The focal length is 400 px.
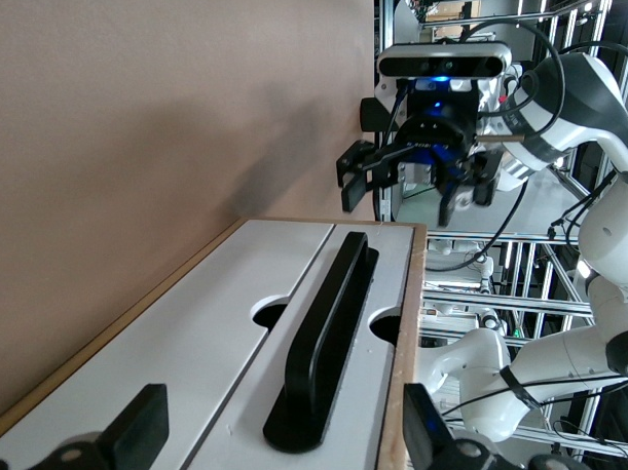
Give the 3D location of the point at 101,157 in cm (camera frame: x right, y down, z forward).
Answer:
(-14.4, -5.3, 26.8)

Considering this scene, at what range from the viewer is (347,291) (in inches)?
11.29

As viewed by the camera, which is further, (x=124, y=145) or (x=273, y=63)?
(x=273, y=63)

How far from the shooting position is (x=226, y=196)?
0.434 m

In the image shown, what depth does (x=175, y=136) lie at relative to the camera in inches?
13.53

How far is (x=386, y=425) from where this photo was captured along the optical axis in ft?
0.627

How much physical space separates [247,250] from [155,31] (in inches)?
7.92

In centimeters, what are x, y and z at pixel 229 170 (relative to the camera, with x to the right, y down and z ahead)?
(-9.3, -7.1, 43.9)

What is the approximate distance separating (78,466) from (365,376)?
15.5 centimetres

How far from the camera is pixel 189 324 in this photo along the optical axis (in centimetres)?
28.9

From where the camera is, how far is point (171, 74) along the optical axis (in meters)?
0.334

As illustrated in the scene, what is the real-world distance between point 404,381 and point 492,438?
707 mm

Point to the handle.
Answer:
(323,340)

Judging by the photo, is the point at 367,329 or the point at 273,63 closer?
the point at 367,329

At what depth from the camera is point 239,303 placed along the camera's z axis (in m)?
0.307

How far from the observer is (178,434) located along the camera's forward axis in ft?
0.654

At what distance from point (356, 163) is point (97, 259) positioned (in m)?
0.271

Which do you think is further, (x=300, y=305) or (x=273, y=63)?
(x=273, y=63)
